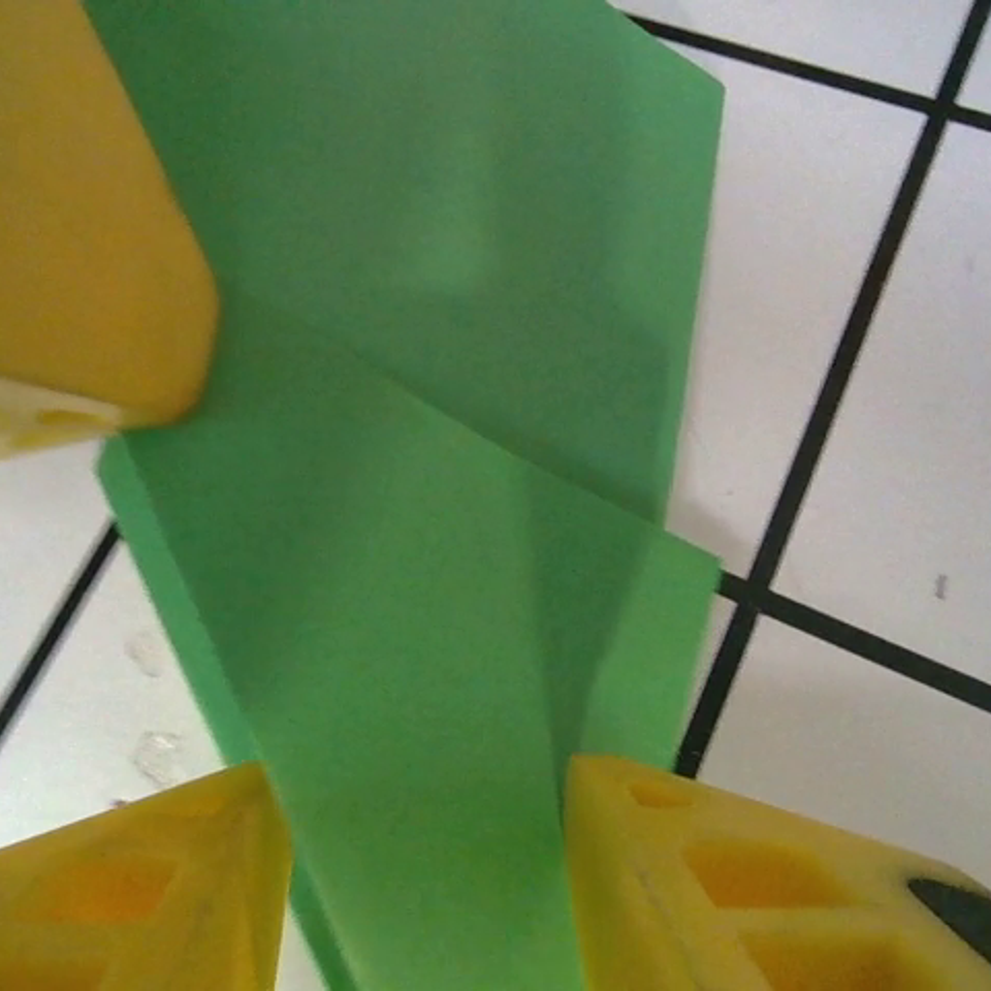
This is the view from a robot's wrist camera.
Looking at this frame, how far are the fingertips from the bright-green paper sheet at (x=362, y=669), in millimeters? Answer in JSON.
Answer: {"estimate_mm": 17}
